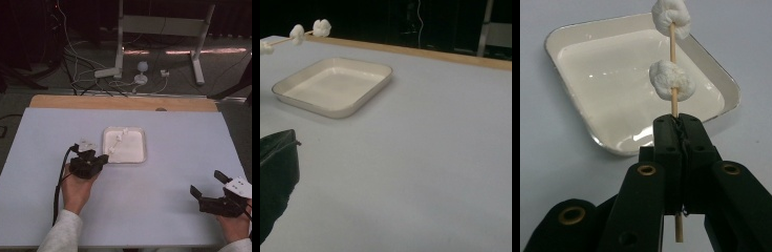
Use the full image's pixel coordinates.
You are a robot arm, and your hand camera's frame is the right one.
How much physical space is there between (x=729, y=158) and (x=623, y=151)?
95 mm

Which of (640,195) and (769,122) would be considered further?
(769,122)

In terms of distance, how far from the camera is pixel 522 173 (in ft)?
0.525

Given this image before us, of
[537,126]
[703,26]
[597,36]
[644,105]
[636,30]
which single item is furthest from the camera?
[703,26]

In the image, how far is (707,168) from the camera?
78mm

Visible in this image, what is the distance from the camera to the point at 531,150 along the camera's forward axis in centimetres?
17.0

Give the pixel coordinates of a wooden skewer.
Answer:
(674,97)

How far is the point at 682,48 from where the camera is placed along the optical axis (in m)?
0.262

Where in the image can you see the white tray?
[583, 110]

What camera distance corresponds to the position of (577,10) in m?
0.273

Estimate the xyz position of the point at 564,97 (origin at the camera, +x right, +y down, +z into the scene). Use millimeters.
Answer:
(-71, -25, 201)

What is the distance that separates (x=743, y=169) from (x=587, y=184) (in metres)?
0.120

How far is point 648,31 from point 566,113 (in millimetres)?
145

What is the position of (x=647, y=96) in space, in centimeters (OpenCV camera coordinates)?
(0.2, -2.8, 21.6)

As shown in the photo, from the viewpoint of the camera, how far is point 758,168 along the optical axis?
0.196 meters

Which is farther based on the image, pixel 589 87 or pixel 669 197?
pixel 589 87

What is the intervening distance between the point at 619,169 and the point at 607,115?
50 millimetres

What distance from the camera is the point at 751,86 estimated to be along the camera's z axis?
0.254 metres

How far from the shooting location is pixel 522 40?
0.230 meters
